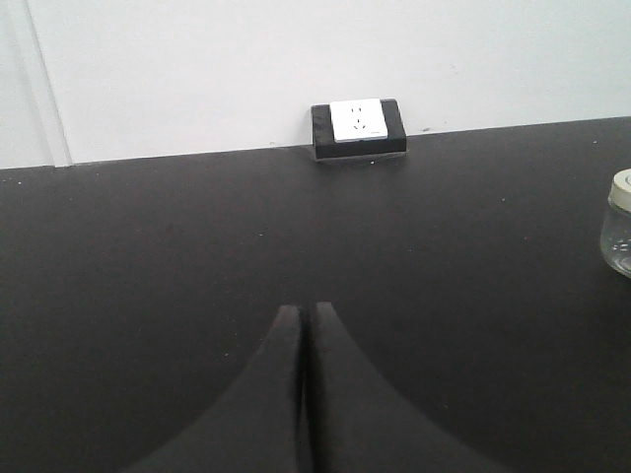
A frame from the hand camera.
Operator: Work out how far the socket at <359, 126> is from the camera's viewpoint.
Robot: Looks like 78.8 centimeters.
Operator: Of the two, the surface at <245, 145> and the surface at <167, 361>, which is closest to the camera?
Robot: Pretty sure it's the surface at <167, 361>.
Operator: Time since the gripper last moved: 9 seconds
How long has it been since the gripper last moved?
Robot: 9 seconds
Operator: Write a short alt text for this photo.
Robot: A mostly bare black surface in front of a white wall, with a power outlet at the back and part of a jar at the right edge.
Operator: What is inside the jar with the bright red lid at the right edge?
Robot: The lid of the jar at the right edge is pale cream or white, not bright red.
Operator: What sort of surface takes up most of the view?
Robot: A flat, dark surface, like a black tabletop
